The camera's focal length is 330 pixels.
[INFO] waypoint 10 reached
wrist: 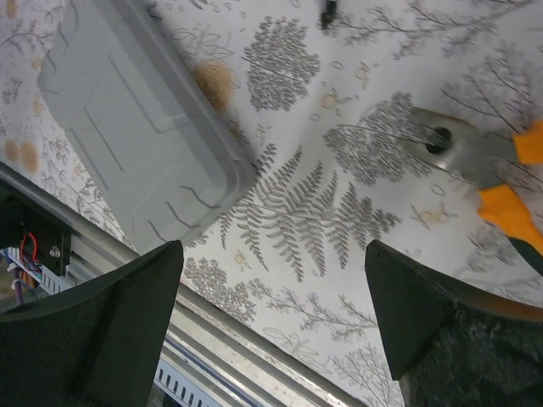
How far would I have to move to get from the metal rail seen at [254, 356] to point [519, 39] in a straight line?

28.8 cm

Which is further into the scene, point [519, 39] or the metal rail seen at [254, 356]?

the metal rail seen at [254, 356]

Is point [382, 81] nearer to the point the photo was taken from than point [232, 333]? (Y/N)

Y

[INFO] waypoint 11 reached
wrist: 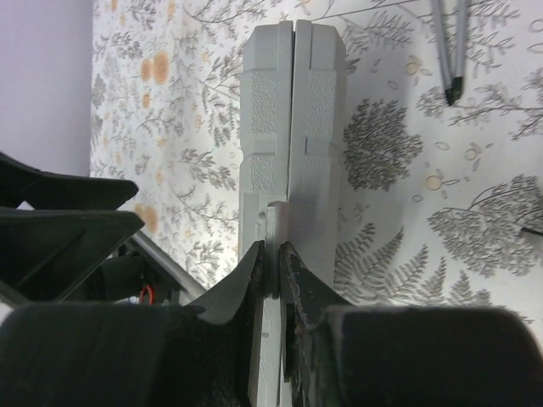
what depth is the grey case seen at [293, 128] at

15.4 cm

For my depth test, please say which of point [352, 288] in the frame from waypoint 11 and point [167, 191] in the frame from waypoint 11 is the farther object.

point [167, 191] in the frame from waypoint 11

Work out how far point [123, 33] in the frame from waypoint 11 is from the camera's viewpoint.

47.3 cm

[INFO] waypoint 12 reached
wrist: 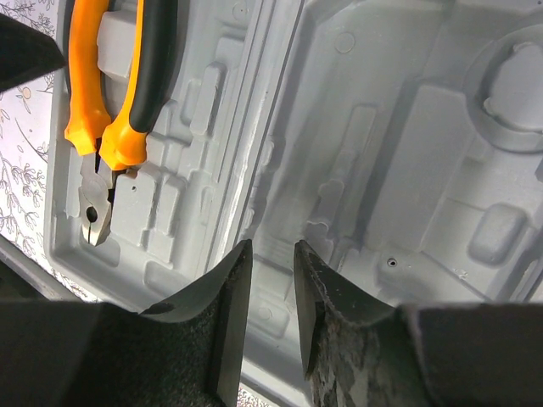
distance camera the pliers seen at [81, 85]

17.5 cm

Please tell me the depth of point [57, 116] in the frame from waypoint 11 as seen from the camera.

60.8 cm

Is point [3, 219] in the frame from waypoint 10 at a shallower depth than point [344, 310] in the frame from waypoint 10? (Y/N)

N

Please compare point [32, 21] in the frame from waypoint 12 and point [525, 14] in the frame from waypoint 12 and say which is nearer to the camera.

point [525, 14] in the frame from waypoint 12

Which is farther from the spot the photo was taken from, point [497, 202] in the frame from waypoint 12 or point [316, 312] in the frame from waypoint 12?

point [497, 202] in the frame from waypoint 12

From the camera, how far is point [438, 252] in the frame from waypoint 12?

14.2 cm

